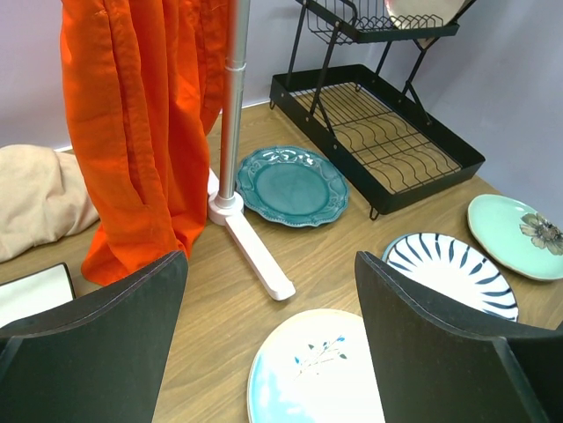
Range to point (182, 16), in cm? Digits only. 31.3
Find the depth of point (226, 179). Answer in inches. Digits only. 19.8
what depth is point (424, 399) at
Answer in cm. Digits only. 8.2
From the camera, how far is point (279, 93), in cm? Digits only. 75.9
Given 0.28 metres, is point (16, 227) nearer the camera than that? No
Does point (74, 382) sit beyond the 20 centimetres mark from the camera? No
